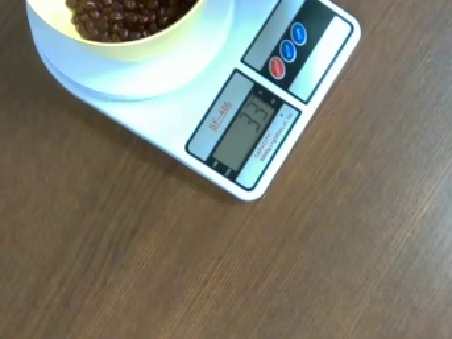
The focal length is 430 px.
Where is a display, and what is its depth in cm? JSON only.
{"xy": [256, 114], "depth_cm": 29.5}
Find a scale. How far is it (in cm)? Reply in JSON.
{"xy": [218, 100], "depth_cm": 29.4}
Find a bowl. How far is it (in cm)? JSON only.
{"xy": [131, 50], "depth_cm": 24.8}
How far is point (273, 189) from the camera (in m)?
0.31
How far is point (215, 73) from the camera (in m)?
0.29
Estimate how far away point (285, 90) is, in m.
0.30
